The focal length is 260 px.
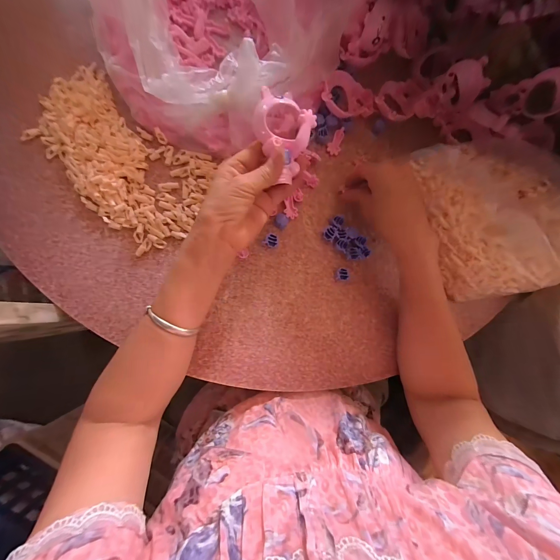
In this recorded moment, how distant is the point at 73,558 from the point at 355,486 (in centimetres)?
21.0

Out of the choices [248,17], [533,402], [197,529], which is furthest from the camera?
[533,402]

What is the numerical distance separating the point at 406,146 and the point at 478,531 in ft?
1.534

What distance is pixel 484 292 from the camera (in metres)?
0.360

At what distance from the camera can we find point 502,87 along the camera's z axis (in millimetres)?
400

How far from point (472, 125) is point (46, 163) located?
60.8 cm

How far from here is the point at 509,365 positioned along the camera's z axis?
1.527 ft

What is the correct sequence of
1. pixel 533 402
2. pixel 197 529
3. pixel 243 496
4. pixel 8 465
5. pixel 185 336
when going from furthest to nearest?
pixel 8 465 > pixel 533 402 > pixel 185 336 > pixel 243 496 > pixel 197 529

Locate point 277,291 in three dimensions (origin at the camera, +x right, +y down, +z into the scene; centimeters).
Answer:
(-0.3, 1.6, 35.0)

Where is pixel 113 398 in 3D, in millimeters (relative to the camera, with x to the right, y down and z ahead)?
(-168, 119, 263)

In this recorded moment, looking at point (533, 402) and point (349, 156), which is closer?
point (349, 156)

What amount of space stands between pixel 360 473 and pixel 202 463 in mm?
155

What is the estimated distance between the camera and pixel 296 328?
1.147 feet

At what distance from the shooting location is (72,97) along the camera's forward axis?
12.75 inches

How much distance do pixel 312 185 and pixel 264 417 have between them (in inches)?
12.43

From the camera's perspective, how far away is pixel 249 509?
212 mm

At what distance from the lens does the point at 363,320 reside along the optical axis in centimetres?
36.7

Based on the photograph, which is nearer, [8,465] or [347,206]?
[347,206]

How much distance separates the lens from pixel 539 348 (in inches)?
16.23

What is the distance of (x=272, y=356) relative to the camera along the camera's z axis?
34.1cm

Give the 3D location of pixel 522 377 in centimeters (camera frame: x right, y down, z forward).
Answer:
(41.8, 16.8, 44.8)

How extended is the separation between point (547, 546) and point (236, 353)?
295 millimetres

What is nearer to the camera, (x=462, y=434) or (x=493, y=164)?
(x=462, y=434)
